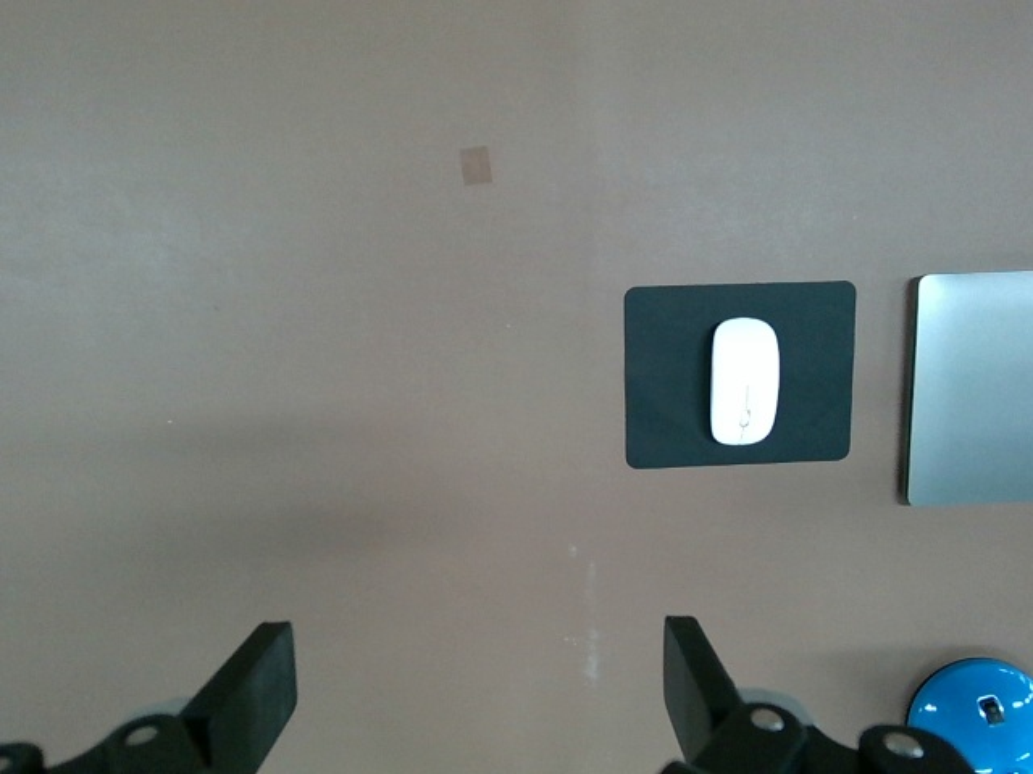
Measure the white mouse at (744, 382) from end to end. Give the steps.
Actual size ≈ 11.0 cm
Opposite edges: (744, 318), (744, 444)
Size in the image = 444 − 318 = 126 px
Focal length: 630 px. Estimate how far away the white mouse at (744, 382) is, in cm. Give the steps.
Distance from the camera = focal length × actual size ÷ size in the image = 630 × 11.0 ÷ 126 = 55.0 cm
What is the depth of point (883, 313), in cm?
55.0
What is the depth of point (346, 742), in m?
0.59
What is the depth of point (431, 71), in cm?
51.0
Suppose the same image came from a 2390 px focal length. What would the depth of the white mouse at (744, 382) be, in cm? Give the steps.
Distance from the camera = focal length × actual size ÷ size in the image = 2390 × 11.0 ÷ 126 = 208.7 cm
